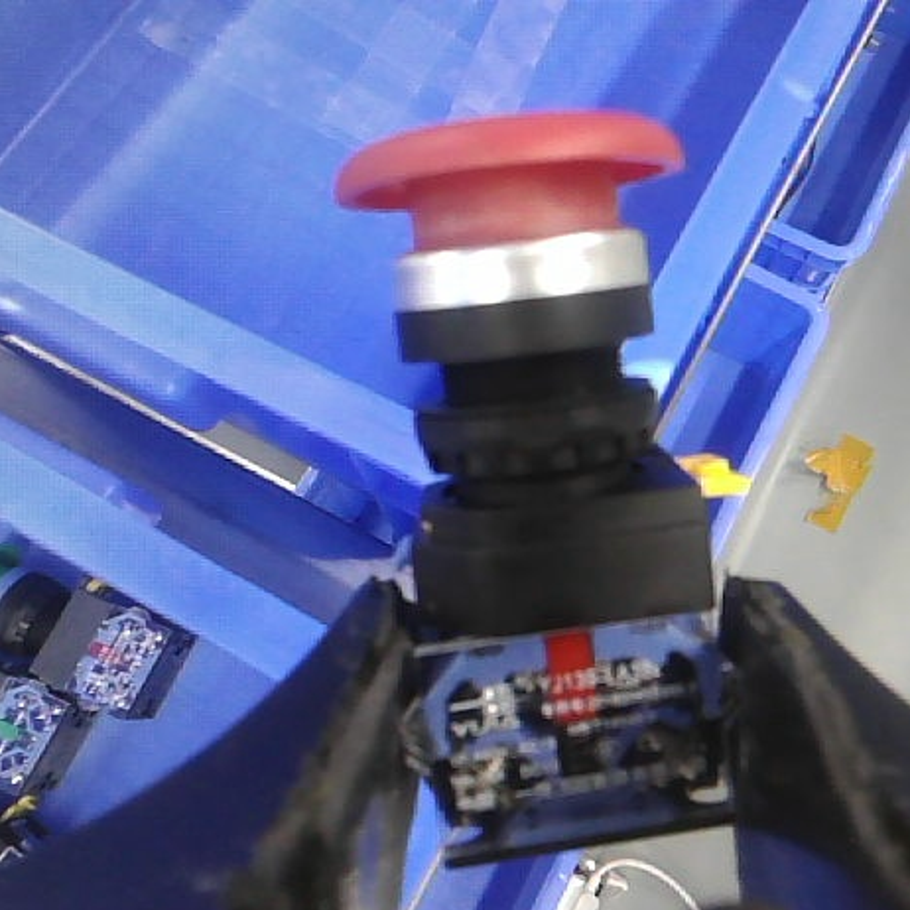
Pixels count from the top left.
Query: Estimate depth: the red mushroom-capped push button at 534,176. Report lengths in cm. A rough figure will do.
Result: 10 cm
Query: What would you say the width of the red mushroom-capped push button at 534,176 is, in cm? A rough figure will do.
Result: 1 cm
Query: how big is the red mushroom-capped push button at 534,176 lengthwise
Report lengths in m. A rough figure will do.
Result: 0.04 m
